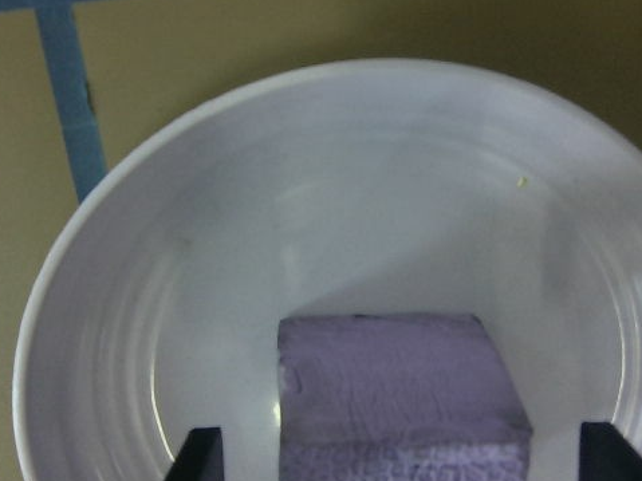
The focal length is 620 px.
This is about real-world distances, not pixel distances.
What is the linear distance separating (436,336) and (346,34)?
0.088m

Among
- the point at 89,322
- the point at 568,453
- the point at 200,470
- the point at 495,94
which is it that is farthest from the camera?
the point at 568,453

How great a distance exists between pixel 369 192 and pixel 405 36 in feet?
0.146

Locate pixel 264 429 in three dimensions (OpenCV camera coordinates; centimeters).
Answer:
(-1.8, 6.0, 20.0)

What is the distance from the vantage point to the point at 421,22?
0.168m

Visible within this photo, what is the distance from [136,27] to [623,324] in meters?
0.166

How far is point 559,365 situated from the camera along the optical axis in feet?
0.638

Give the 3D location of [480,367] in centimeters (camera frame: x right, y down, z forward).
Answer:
(4.1, 3.2, 15.7)

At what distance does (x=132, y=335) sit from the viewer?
7.26 inches

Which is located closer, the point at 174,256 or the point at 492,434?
the point at 492,434

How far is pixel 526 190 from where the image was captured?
17.4 cm

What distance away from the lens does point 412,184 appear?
0.176m

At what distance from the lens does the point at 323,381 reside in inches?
6.01

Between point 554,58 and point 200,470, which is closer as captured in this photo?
point 200,470

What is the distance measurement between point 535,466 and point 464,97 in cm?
12.6

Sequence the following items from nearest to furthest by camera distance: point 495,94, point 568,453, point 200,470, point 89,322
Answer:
point 200,470 → point 495,94 → point 89,322 → point 568,453

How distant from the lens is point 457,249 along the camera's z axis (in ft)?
0.601

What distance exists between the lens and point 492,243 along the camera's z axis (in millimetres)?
183

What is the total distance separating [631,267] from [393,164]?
2.99 inches

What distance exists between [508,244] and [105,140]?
0.396 feet

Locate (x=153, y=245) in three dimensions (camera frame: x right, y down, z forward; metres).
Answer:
(-0.046, 0.001, 0.174)

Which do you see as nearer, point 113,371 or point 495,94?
point 495,94

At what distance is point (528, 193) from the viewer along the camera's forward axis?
17.4 centimetres
